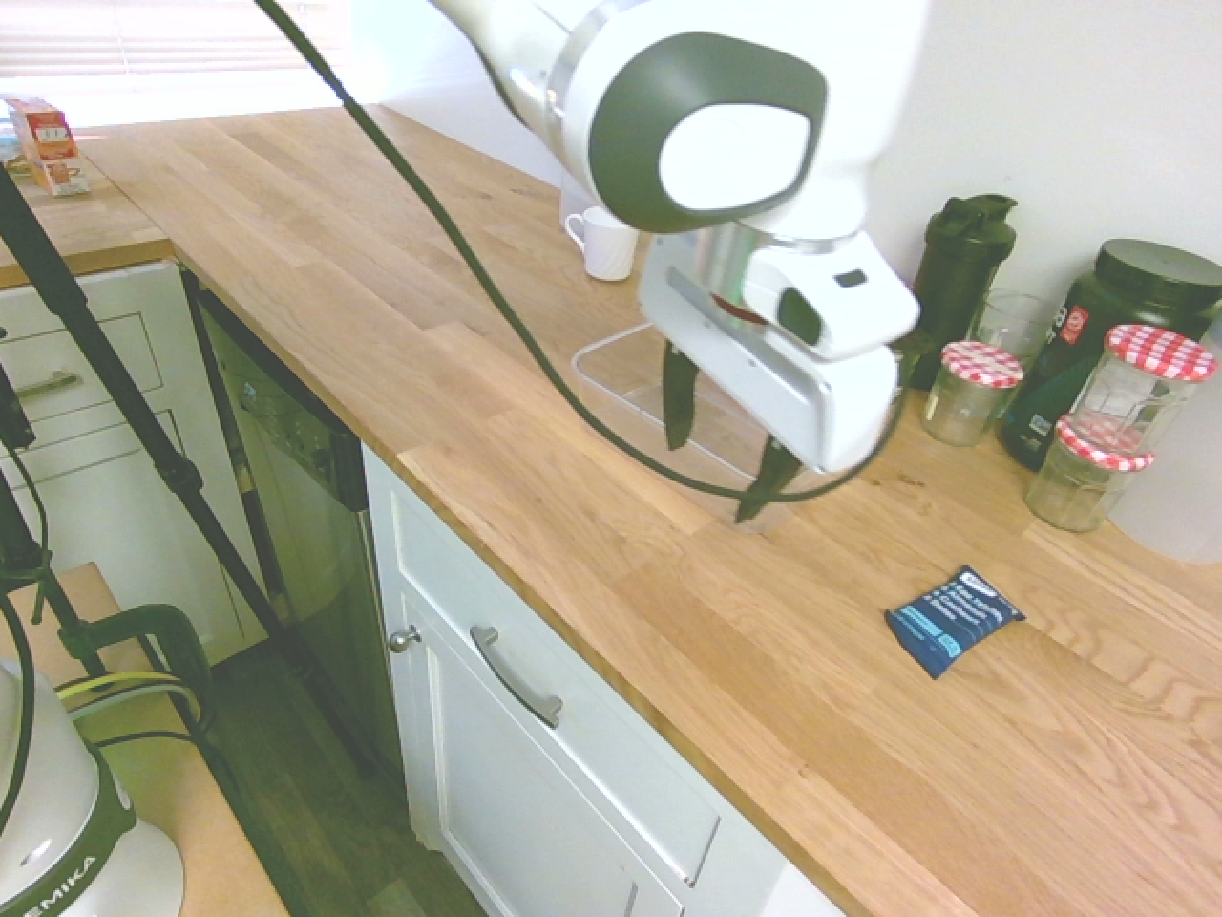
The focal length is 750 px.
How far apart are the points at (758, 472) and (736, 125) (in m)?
0.244
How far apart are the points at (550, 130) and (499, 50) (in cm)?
5.5
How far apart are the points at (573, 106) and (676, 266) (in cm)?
18.2
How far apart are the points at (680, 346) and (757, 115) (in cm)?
23.0
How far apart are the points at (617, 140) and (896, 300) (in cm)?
18.2
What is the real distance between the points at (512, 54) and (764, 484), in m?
0.291
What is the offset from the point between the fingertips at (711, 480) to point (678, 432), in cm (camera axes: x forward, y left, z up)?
0.8, 2.4, 3.6
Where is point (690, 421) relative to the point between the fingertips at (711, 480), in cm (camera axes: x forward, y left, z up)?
0.7, 1.5, 4.5
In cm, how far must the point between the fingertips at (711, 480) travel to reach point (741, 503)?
4.9
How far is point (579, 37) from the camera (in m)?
0.326
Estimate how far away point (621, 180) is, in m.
0.315
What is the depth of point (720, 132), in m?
0.304
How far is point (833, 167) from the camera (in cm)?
35.8
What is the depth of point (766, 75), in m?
0.300
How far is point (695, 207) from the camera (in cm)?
32.3
